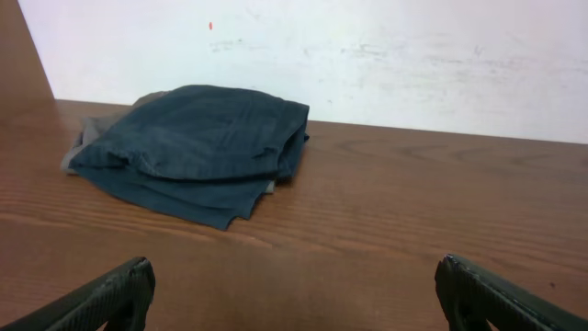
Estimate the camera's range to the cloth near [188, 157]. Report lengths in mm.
roughly 361 millimeters
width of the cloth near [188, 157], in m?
roughly 0.244 meters
